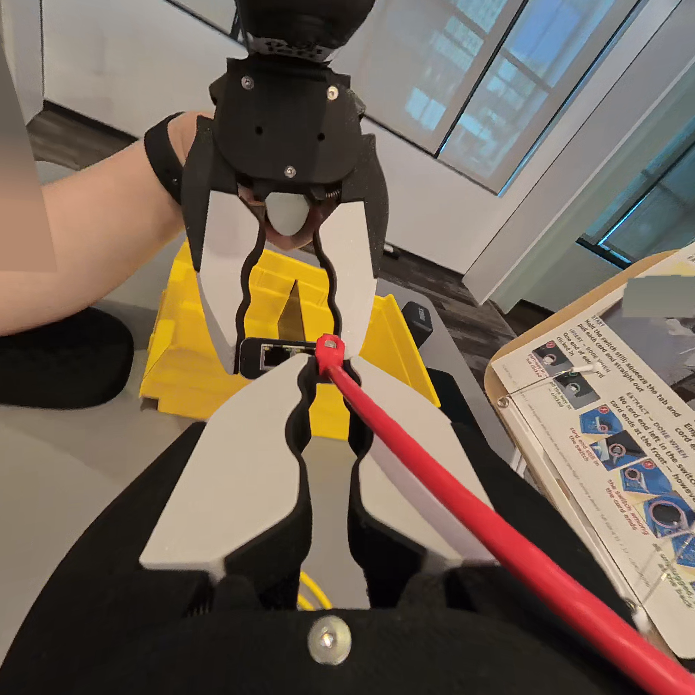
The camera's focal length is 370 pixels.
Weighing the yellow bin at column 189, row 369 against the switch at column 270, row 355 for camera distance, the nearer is the switch.
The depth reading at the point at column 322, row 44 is 0.154m.
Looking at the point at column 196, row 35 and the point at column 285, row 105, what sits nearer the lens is the point at column 285, row 105.
